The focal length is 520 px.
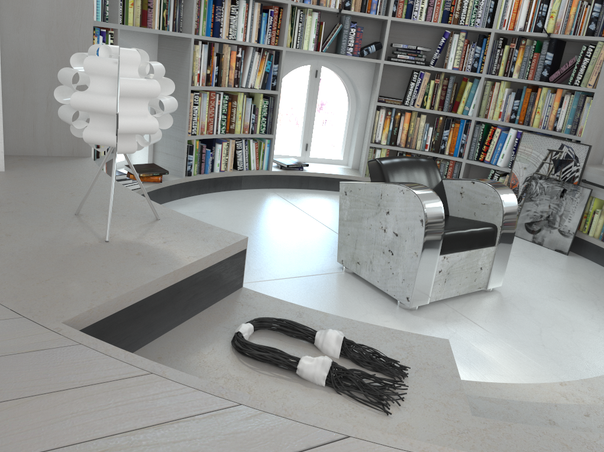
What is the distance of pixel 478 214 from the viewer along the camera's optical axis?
10.5 ft

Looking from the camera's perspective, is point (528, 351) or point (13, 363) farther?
point (528, 351)

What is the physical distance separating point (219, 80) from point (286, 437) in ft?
12.4

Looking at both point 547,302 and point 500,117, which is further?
point 500,117

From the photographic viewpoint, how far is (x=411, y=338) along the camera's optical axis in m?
1.53

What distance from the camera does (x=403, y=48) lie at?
15.7 ft

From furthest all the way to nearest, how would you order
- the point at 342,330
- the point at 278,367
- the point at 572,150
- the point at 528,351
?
the point at 572,150 → the point at 528,351 → the point at 342,330 → the point at 278,367

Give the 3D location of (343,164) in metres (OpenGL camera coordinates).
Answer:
(0.44, 0.65, -5.55)

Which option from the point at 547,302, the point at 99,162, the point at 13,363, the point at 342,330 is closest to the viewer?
the point at 13,363

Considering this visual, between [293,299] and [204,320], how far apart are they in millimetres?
1373

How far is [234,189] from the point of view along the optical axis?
470 centimetres

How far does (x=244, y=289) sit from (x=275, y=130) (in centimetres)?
324

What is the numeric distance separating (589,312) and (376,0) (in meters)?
3.10

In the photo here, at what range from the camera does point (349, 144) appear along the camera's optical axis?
5488 millimetres

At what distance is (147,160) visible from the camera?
431 cm

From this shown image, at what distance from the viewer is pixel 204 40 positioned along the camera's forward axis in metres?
4.36

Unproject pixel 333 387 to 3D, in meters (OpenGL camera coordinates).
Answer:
(0.07, -0.38, -1.24)

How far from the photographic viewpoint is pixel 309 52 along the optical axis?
4.62m

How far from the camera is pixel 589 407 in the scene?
5.31 feet

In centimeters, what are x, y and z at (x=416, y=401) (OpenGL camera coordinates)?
(27, -41, -125)

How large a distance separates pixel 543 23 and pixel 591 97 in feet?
2.38

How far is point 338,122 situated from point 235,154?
28.5 metres

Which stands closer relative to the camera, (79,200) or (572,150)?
(79,200)
